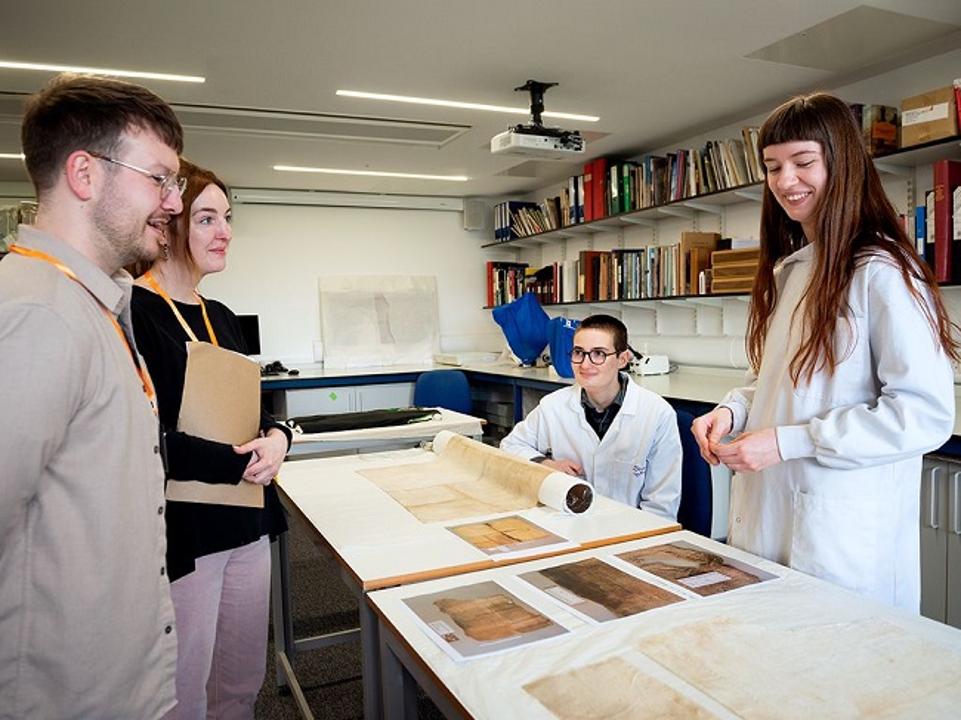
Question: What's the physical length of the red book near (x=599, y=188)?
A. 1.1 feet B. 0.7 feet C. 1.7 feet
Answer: A. 1.1 feet

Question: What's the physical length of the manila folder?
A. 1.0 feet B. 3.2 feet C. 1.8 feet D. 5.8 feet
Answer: A. 1.0 feet

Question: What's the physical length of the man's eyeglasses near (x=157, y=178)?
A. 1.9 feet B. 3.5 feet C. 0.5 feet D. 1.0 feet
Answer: C. 0.5 feet

